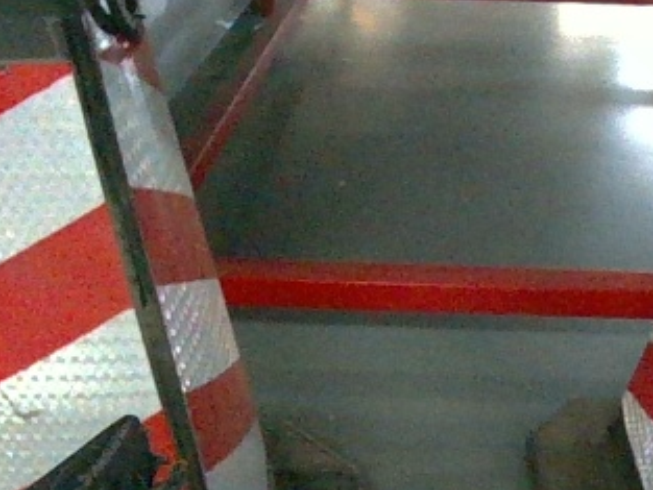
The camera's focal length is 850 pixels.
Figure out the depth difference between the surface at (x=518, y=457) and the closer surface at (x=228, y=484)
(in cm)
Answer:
28.0 cm
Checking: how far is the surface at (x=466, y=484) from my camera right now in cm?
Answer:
84.0 cm
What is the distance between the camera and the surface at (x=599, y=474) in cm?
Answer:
80.9 cm
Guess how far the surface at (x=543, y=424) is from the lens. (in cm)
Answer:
88.6 cm
